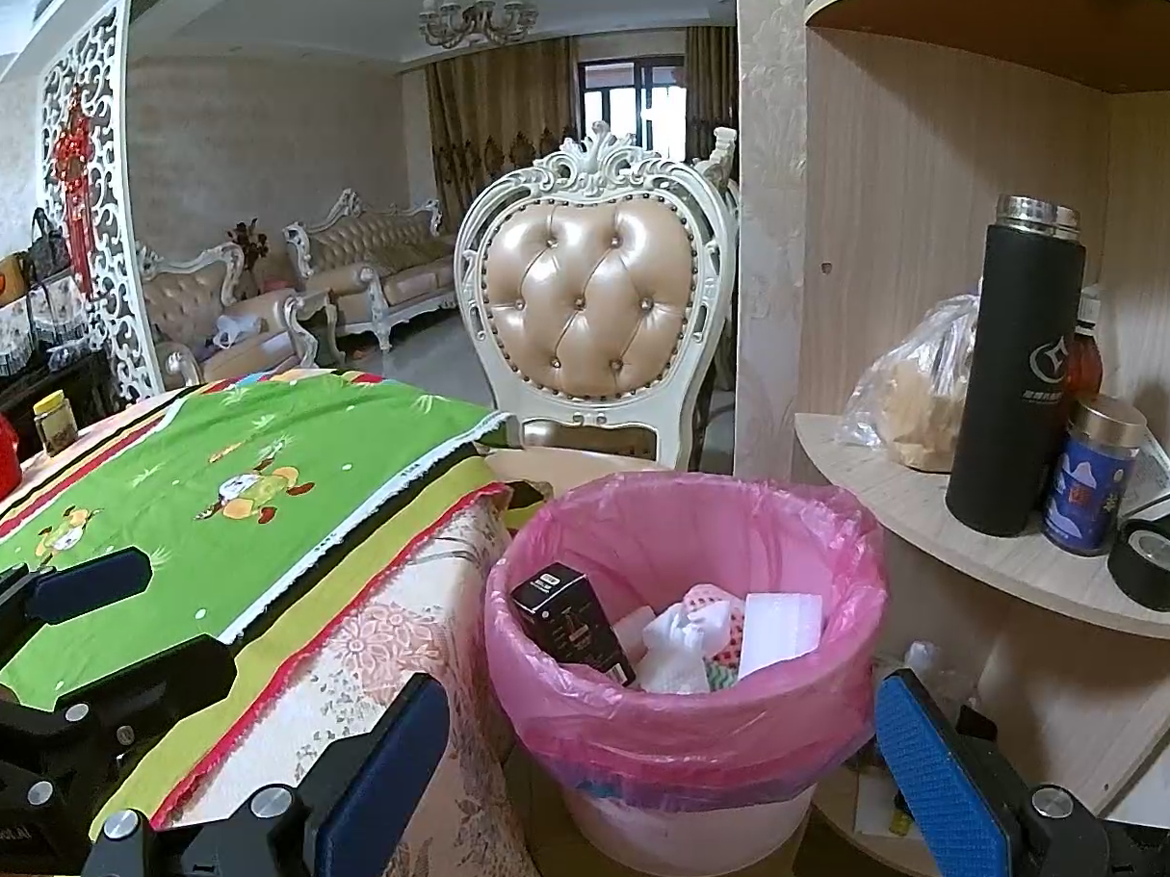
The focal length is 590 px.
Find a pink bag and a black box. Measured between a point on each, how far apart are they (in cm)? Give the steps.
Pink bag: pixel (645, 533), depth ≈ 45.0 cm
Black box: pixel (564, 620), depth ≈ 33.1 cm
Difference across the image ≈ 6.3 cm
Depth difference = 45.0 - 33.1 = 11.9 cm
Total distance = sqrt(difference across the image^2 + depth difference^2) = sqrt(6.3^2 + 11.9^2) = 13.5 cm
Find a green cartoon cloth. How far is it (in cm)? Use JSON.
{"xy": [249, 481], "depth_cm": 50.0}
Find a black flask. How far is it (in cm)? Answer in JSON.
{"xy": [1035, 259], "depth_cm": 25.4}
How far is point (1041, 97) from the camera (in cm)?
31.7
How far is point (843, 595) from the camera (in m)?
0.35
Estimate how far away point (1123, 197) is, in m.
0.33
